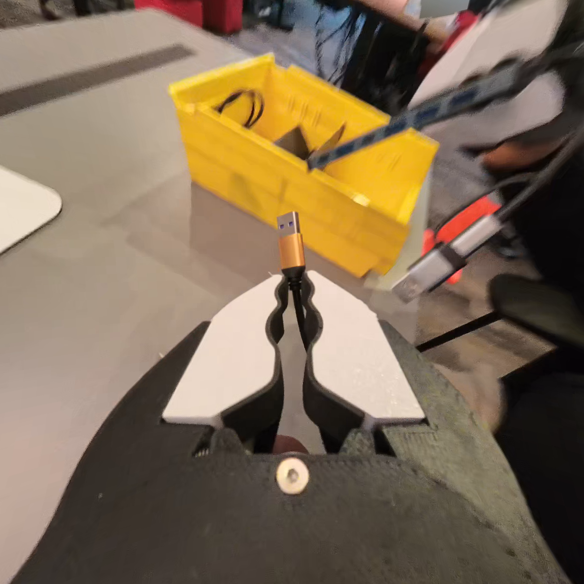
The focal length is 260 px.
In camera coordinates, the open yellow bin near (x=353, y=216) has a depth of 10.6 inches.
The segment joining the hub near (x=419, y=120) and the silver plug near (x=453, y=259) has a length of 3.9 inches.
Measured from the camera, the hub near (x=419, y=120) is 6.3 inches away.
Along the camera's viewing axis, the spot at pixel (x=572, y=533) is 6.8 inches out.
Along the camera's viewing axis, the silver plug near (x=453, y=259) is 4.7 inches out.
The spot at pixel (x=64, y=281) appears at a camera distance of 9.4 inches.
